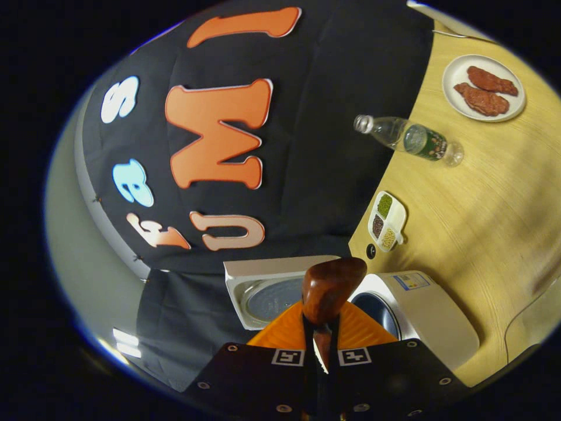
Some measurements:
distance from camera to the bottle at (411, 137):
218 millimeters.
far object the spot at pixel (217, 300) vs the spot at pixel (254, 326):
The spot at pixel (217, 300).
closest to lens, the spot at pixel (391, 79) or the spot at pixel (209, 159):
The spot at pixel (391, 79).
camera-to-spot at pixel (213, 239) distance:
731 millimeters.
